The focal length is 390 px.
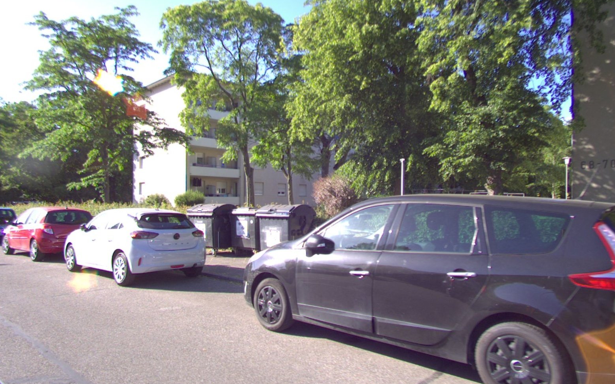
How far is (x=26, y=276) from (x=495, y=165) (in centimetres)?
1202

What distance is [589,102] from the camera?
48.9 feet

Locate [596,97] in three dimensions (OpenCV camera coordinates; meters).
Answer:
(10.86, -3.45, 14.78)

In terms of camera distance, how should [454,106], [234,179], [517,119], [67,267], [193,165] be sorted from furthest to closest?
[234,179], [193,165], [454,106], [517,119], [67,267]

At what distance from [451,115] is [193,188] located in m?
30.9

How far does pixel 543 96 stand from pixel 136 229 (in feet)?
35.8

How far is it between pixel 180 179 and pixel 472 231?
35991 mm

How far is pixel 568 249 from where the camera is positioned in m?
2.87

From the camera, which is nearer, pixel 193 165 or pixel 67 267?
pixel 67 267

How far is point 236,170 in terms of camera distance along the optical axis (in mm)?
41152

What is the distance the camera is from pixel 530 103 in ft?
34.7

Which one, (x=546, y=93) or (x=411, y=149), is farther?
(x=411, y=149)

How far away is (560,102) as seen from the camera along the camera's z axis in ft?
35.1

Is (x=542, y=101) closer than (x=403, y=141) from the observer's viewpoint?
Yes

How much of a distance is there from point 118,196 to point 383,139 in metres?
42.3

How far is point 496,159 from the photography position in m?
11.5

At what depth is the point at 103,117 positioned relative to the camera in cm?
2461

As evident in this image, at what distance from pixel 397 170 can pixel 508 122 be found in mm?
4143

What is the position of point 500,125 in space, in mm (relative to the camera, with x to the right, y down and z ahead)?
(5467, -1845, 11124)

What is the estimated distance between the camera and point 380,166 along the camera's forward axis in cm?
1424

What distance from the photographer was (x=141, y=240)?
7.29m

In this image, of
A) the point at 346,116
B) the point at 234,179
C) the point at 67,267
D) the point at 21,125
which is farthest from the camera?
the point at 21,125

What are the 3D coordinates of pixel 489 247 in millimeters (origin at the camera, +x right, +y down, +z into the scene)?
(1460, 428, 3147)
